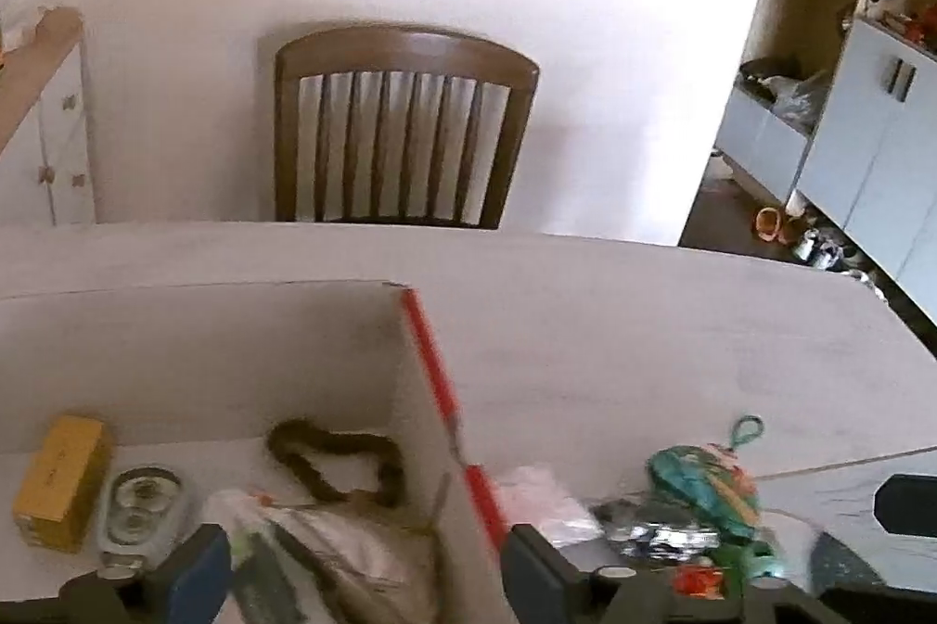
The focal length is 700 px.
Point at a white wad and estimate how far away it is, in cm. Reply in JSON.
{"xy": [535, 497], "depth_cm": 37.4}
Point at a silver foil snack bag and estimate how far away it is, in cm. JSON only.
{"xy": [377, 561], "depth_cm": 29.0}
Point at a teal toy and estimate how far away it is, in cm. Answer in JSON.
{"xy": [699, 487], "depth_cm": 37.2}
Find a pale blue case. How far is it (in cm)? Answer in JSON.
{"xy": [139, 512], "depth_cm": 32.9}
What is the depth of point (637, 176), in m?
1.375
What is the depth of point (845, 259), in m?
2.179
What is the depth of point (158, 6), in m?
0.990
